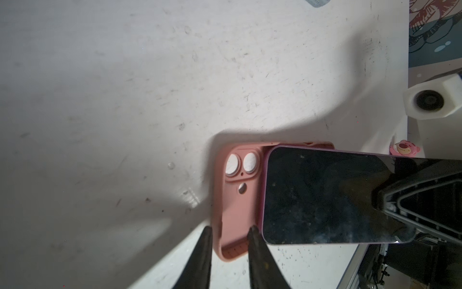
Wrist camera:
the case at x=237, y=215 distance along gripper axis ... 2.0 cm
